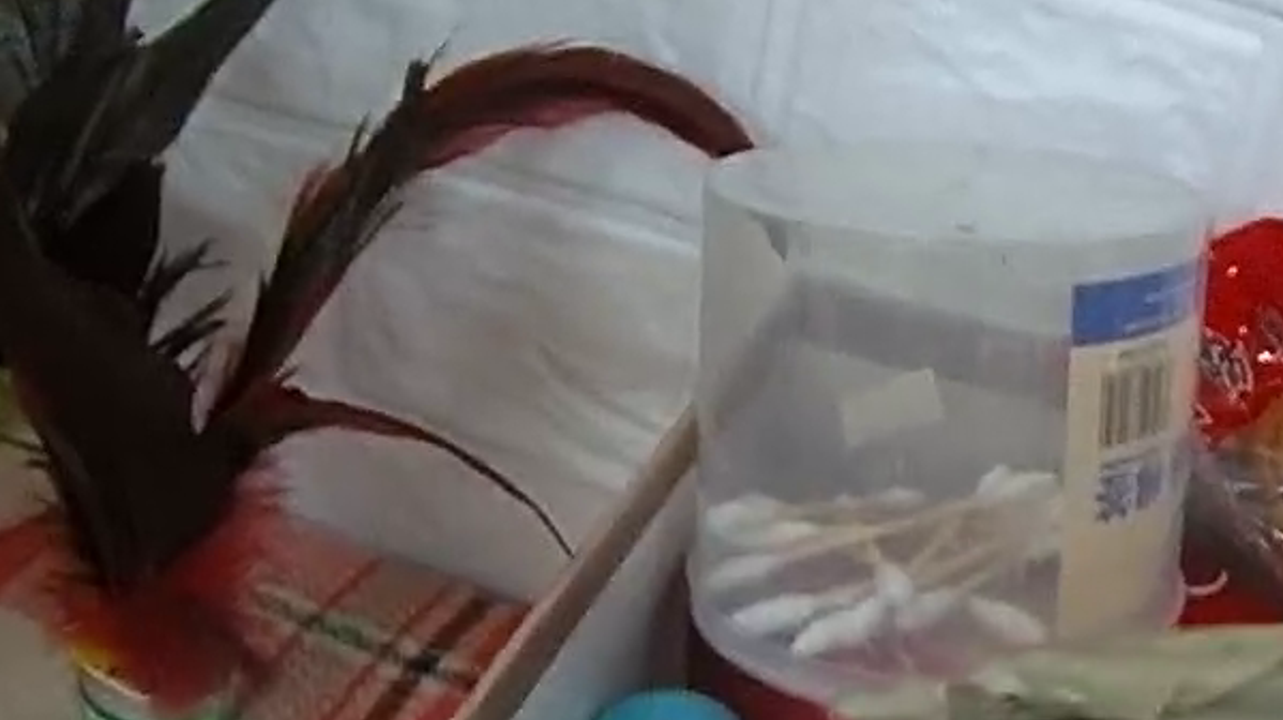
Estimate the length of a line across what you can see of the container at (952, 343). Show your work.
Actual span ≈ 8.0 cm
Opposite edges: (702, 414), (1185, 431)
Span in pixels = sqrt((1185 - 702)^2 + (431 - 414)^2) = 483 px
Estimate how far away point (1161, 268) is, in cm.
24.1
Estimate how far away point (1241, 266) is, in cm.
31.3
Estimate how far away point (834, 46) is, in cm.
32.4
